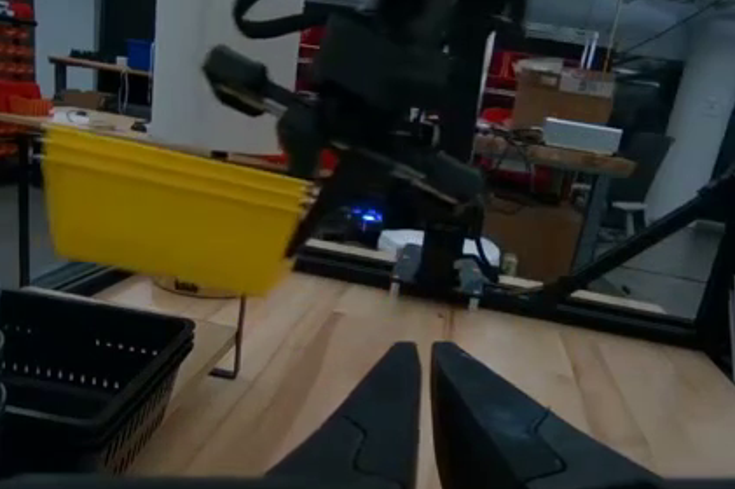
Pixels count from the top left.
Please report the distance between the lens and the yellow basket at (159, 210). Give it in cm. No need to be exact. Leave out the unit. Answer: 32
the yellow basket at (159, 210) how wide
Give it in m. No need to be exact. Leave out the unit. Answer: 0.07
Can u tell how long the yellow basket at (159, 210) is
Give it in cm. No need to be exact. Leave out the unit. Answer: 14
